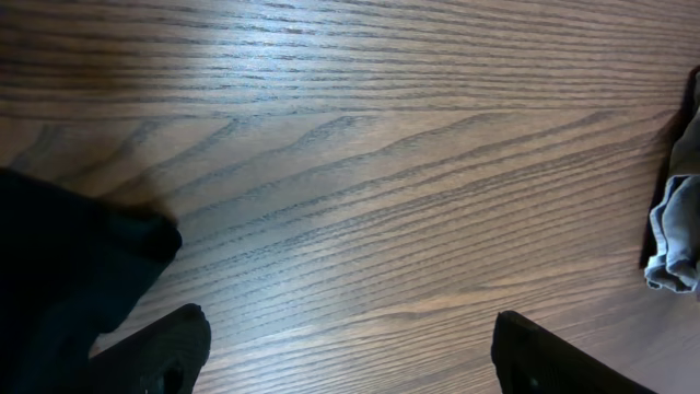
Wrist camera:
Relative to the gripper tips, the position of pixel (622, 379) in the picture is lower.
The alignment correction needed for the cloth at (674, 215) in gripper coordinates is 28cm right and 7cm down.
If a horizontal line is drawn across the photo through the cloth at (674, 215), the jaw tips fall below it.
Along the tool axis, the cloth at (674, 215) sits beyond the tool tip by 19cm.
